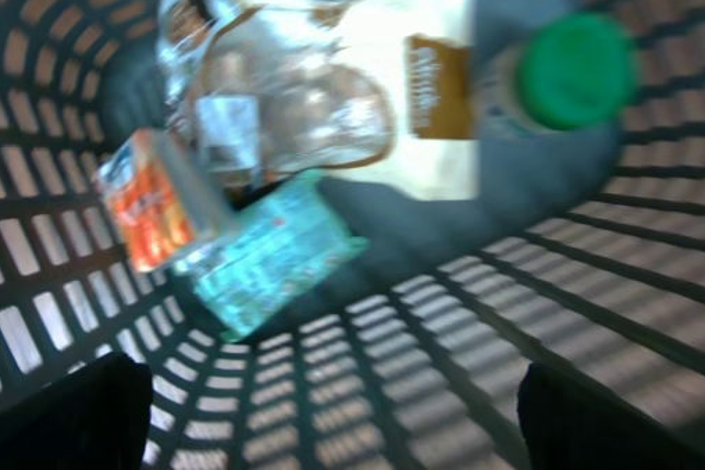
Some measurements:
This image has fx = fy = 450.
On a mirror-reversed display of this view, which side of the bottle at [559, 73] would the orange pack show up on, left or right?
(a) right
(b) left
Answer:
(a) right
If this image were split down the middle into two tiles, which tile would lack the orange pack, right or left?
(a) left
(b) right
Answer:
(b) right
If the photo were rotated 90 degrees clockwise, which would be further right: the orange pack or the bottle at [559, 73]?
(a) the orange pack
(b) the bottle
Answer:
(b) the bottle
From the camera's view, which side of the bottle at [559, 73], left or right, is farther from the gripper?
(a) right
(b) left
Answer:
(a) right
